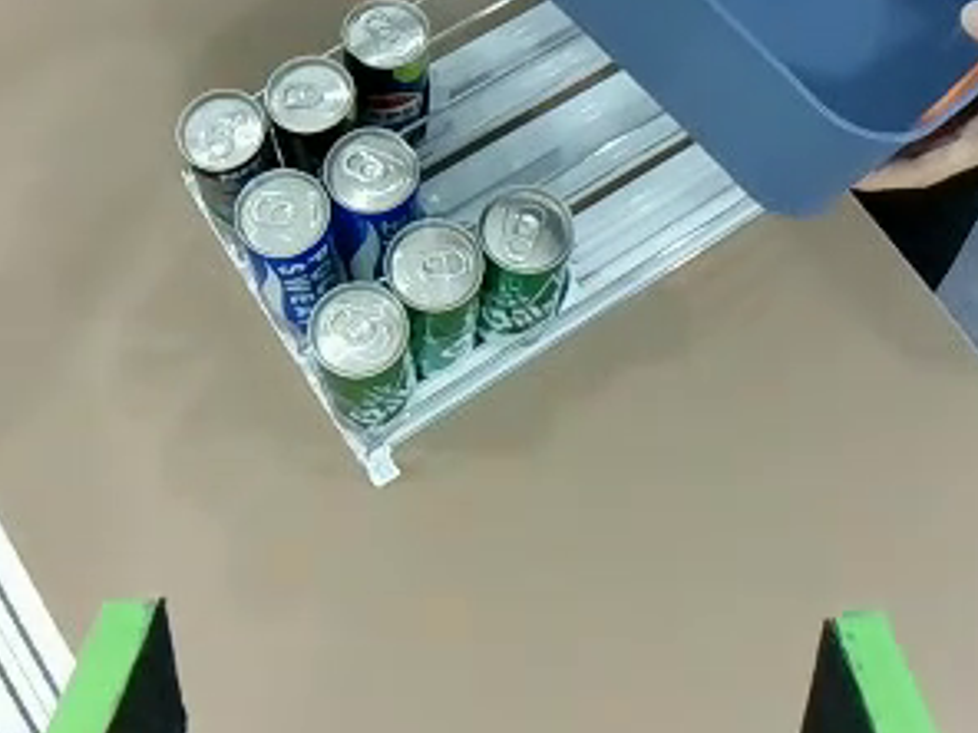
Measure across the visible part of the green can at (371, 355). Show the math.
Physical size ≈ 4.7 cm
Edge pixels: (315, 362), (407, 351)
Apparent size = sqrt((407 - 315)^2 + (362 - 351)^2) = 93 px
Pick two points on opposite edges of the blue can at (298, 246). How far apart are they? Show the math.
Physical size ≈ 4.4 cm
Edge pixels: (253, 265), (330, 233)
Apparent size = sqrt((330 - 253)^2 + (265 - 233)^2) = 83 px
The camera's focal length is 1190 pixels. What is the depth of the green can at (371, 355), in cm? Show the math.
Depth = focal length * physical size / apparent size = 1190 * 4.7 / 93 = 60.1 cm
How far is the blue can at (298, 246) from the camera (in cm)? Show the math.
Depth = focal length * physical size / apparent size = 1190 * 4.4 / 83 = 63.1 cm
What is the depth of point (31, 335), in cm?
75.3
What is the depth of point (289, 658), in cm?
68.5
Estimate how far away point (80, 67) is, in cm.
82.2
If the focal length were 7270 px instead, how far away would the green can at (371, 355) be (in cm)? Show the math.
Depth = focal length * physical size / apparent size = 7270 * 4.7 / 93 = 367.4 cm
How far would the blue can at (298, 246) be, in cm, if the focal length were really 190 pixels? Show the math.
Depth = focal length * physical size / apparent size = 190 * 4.4 / 83 = 10.1 cm
